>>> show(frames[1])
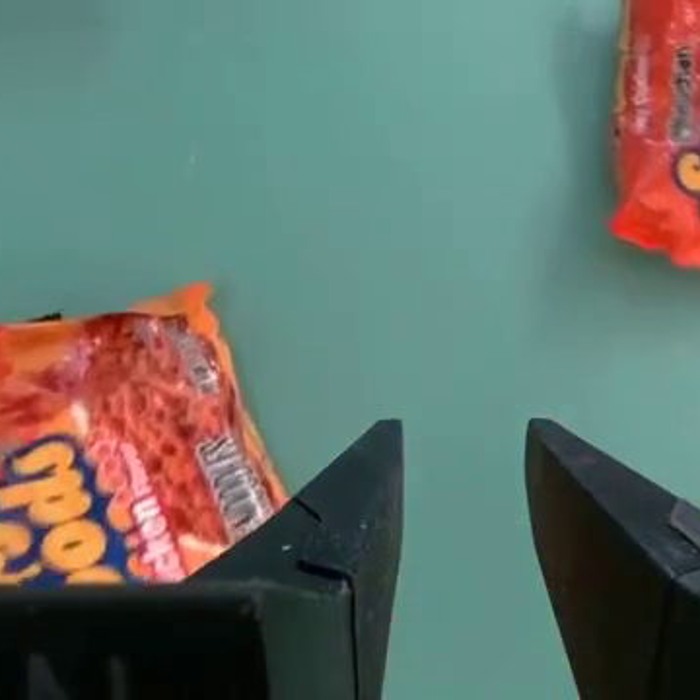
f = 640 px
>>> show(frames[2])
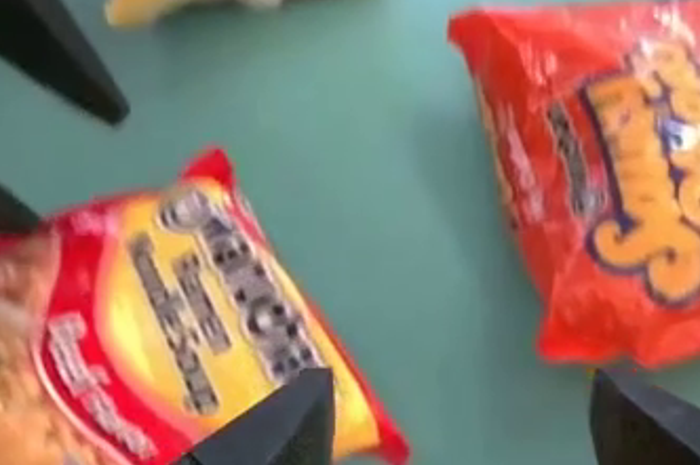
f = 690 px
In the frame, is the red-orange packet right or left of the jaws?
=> Right.
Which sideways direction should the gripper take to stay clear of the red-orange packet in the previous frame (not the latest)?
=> Right.
